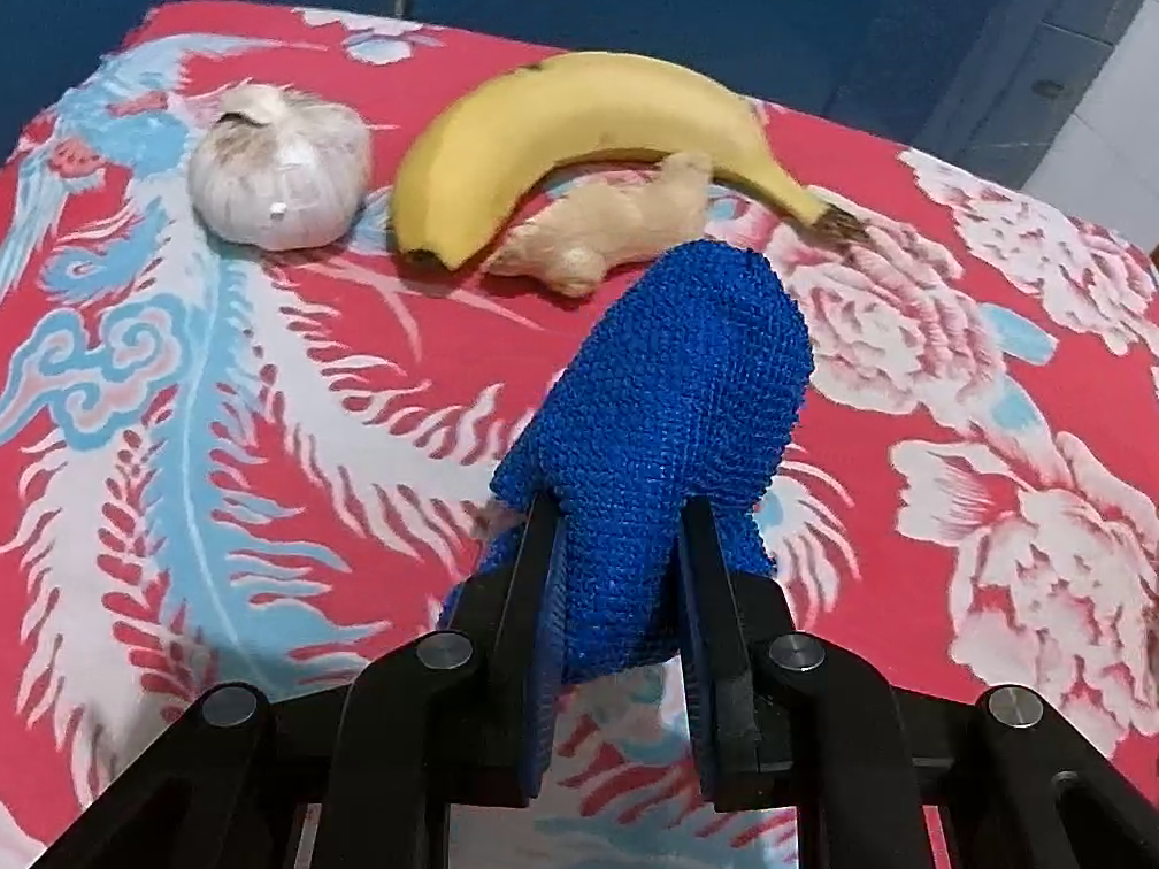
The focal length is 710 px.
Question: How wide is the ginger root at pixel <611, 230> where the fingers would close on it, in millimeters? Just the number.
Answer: 29

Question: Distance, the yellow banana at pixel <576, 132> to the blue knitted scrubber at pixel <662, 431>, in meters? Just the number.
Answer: 0.138

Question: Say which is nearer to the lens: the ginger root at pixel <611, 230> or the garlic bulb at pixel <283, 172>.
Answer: garlic bulb

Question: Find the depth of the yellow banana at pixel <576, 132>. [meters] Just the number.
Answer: 0.223

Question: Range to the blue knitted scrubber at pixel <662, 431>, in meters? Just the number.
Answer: 0.112

